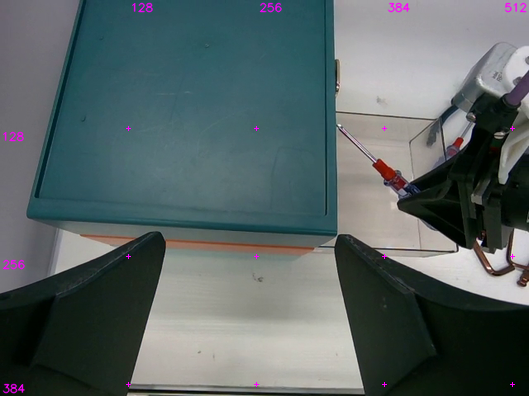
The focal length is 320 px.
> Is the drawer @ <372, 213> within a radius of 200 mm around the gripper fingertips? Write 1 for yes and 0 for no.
0
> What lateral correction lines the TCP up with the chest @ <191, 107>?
left by 50 mm
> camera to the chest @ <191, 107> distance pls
about 256 mm
